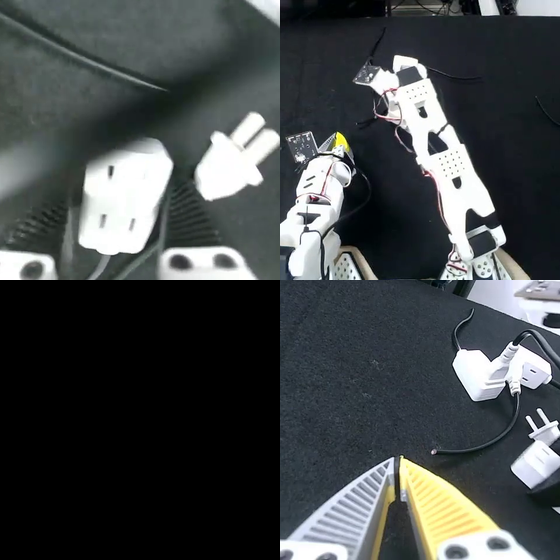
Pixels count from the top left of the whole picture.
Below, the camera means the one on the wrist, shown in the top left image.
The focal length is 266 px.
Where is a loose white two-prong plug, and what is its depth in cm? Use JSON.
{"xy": [232, 163], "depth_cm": 11.4}
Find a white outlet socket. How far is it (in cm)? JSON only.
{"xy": [125, 188], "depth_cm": 10.9}
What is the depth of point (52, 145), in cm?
11.1
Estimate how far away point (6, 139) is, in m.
0.110
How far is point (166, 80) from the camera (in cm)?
9.8
